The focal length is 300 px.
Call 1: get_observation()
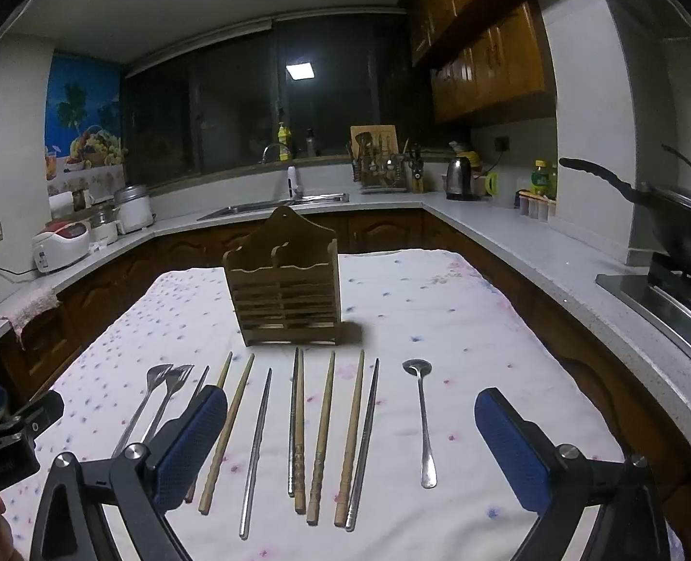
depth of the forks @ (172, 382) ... 33.4 centimeters
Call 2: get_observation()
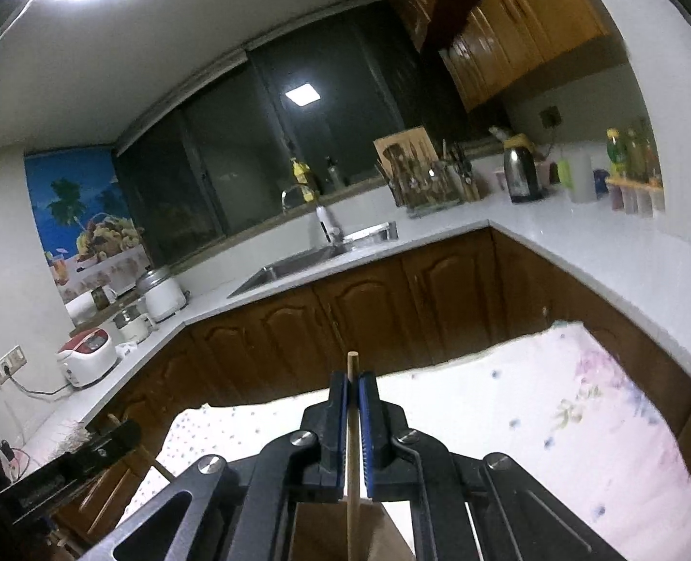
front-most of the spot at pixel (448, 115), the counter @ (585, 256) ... The counter @ (585, 256)
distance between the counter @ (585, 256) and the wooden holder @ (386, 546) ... 60.3 centimeters
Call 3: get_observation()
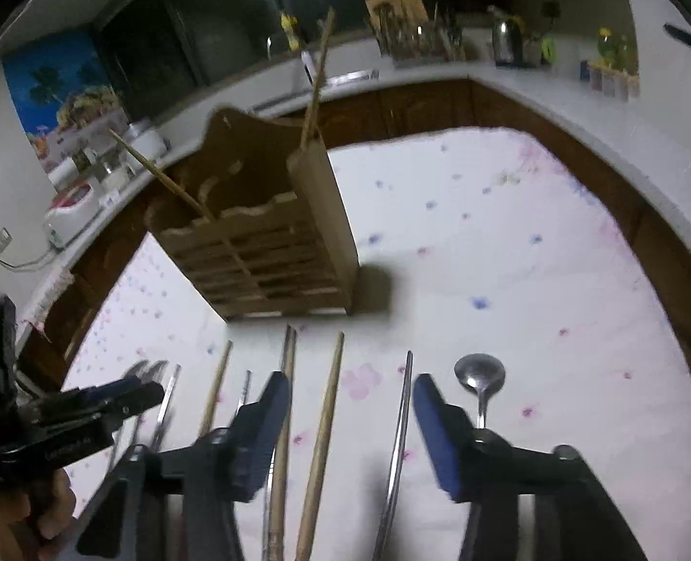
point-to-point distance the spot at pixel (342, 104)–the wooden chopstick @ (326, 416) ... 114.3 centimeters
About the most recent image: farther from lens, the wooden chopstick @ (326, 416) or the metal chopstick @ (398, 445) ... The wooden chopstick
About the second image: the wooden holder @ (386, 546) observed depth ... 12.0 centimeters
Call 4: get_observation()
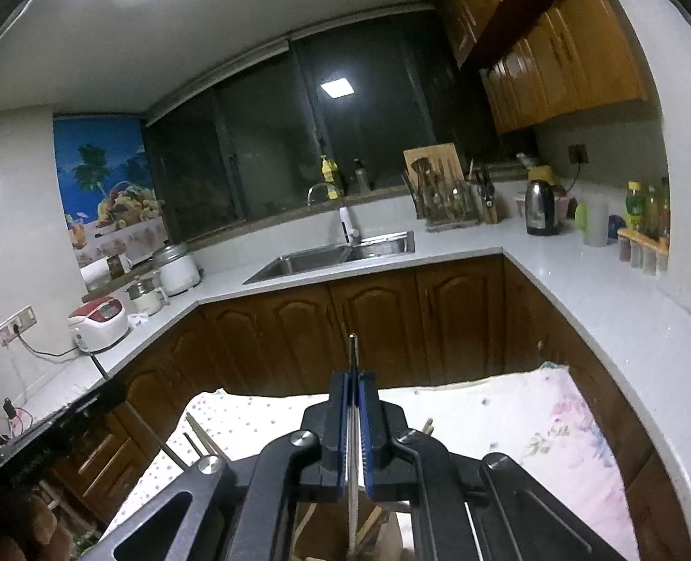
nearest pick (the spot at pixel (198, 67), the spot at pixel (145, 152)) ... The spot at pixel (198, 67)
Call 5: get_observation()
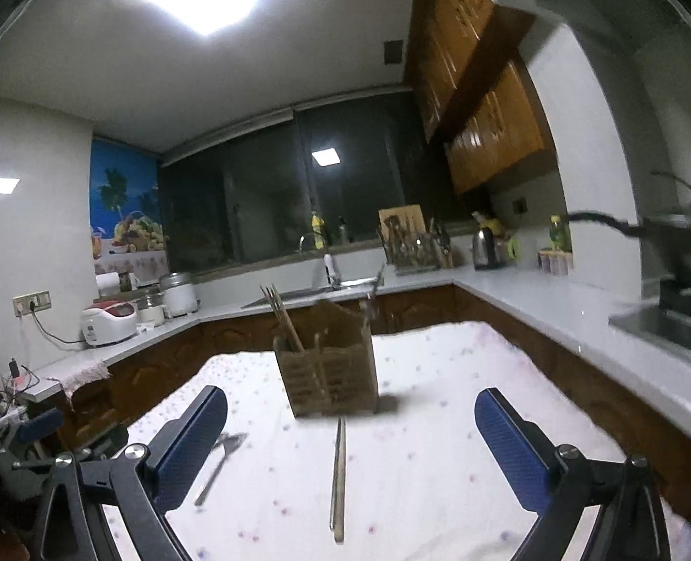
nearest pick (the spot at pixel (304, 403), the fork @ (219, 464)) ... The fork @ (219, 464)
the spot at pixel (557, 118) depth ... 67.5 centimeters
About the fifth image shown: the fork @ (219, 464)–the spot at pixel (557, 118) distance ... 122.0 centimeters
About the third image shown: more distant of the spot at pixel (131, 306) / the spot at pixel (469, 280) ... The spot at pixel (131, 306)
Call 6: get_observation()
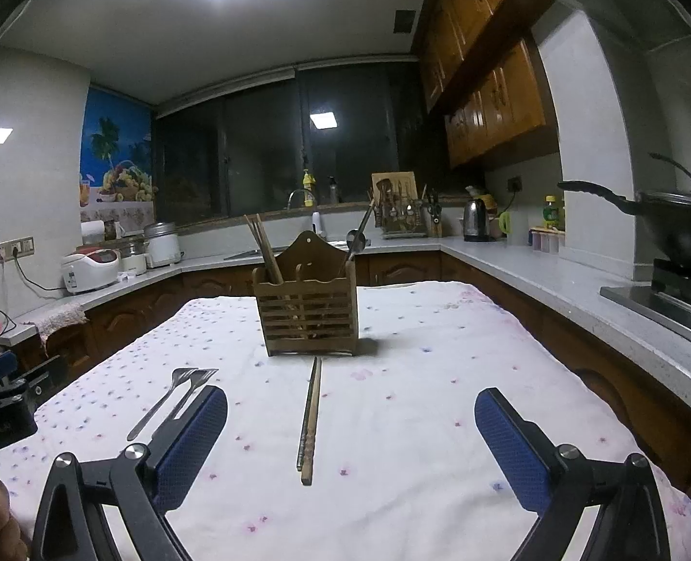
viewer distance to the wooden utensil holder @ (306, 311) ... 43.2 centimeters
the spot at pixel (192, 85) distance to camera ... 184.8 centimeters
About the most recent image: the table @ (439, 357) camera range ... 39.2 centimeters
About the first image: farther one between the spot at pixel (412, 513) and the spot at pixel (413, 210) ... The spot at pixel (413, 210)
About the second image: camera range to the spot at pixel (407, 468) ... 6.6 centimeters
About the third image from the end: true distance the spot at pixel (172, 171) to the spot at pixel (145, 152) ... 32.1 centimeters
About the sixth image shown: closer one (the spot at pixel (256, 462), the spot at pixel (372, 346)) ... The spot at pixel (256, 462)
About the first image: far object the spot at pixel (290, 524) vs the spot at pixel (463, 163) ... The spot at pixel (463, 163)
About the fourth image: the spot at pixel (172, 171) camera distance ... 192.4 centimeters
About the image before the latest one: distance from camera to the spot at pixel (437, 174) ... 203.8 centimeters
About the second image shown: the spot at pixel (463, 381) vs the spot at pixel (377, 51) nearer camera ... The spot at pixel (463, 381)
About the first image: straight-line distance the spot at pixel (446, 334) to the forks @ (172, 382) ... 38.8 centimeters
